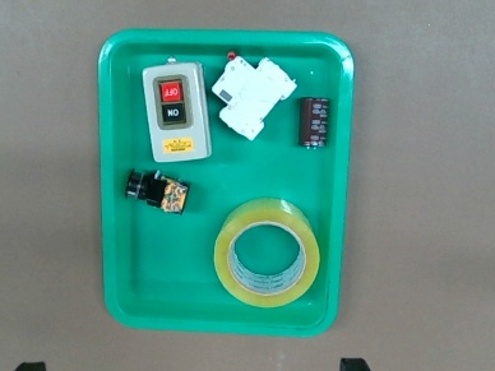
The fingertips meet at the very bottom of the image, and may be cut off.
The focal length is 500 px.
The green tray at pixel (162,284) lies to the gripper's left.
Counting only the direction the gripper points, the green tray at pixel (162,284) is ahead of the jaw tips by 40.7 cm.
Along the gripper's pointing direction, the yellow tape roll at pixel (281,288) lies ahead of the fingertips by 35.7 cm.
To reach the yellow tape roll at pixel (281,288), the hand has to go right.
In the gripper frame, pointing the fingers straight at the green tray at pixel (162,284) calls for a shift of 6.6 cm to the left and 9.3 cm down.
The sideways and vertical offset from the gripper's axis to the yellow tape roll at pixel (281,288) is 6.7 cm to the right and 8.2 cm down.
